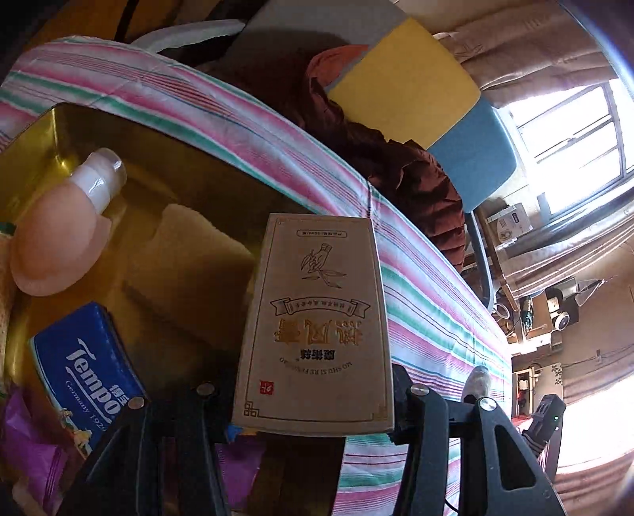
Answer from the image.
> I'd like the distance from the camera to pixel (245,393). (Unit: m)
About 0.069 m.
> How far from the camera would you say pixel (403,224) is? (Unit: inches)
About 13.8 in.
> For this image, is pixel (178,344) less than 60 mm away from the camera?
No.
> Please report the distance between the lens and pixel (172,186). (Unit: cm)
About 14.3 cm.
